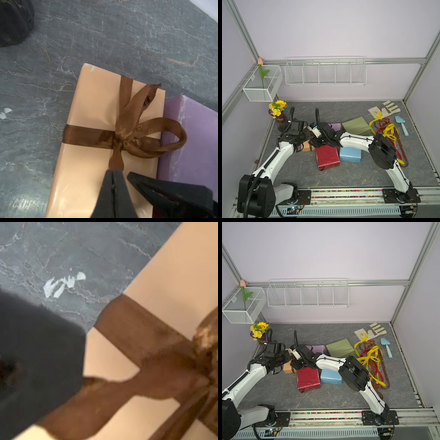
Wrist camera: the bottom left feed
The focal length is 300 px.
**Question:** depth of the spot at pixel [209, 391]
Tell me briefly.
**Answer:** Its depth is about 4.1 inches.

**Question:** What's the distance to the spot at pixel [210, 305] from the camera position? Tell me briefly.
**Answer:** That's 4.6 inches.

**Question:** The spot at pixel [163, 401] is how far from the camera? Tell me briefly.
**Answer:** Somewhere near 4.2 inches.

